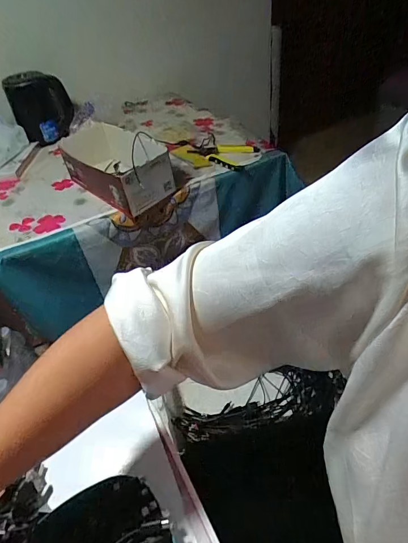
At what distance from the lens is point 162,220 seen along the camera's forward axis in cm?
80.7

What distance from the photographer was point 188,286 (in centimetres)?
29.6

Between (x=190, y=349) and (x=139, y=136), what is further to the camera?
(x=139, y=136)

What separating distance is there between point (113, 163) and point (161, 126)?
23.4 cm

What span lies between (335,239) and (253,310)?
0.255ft

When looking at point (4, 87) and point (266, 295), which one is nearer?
point (266, 295)

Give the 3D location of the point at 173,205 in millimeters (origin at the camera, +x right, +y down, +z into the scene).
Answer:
(-65, -143, 788)

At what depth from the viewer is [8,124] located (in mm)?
932

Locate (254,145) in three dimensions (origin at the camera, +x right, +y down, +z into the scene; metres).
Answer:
(0.121, -0.304, 0.882)

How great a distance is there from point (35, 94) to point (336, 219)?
891 millimetres

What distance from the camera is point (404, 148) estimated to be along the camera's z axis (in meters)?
0.200

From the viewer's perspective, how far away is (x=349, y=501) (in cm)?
30.1

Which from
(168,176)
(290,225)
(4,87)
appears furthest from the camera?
(4,87)

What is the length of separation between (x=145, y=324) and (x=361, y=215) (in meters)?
0.175

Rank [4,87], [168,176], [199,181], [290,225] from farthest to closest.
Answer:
[4,87], [199,181], [168,176], [290,225]

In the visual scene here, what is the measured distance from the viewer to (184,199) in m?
0.805

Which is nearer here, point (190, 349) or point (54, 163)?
point (190, 349)

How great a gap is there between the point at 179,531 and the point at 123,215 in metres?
0.544

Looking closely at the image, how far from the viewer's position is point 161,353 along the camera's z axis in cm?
29.2

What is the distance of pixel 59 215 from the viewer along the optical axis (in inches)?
29.66

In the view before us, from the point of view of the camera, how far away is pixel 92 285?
79.3 cm

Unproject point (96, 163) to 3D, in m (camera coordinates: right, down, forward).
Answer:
(-0.256, -0.257, 0.874)

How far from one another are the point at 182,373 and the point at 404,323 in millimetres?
184
